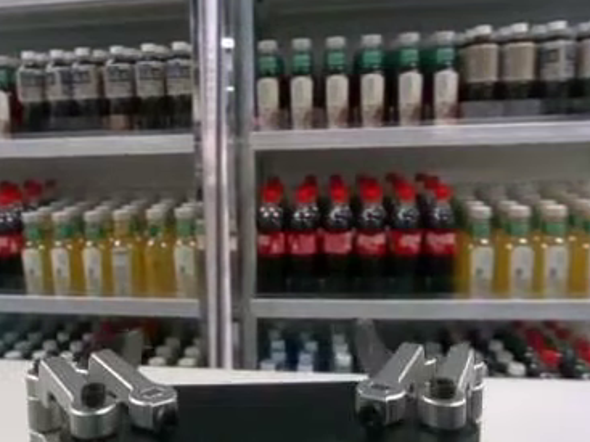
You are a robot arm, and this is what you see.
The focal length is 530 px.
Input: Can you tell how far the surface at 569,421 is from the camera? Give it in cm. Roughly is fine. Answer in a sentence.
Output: Seen from the camera, the surface at 569,421 lies at a depth of 52 centimeters.
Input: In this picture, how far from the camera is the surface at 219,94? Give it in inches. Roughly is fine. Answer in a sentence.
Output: From where the picture was taken, the surface at 219,94 is about 39 inches away.
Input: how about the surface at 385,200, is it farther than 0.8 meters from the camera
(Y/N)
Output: Y
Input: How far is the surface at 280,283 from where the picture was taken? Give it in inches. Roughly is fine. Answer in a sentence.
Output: The depth of the surface at 280,283 is 46 inches.
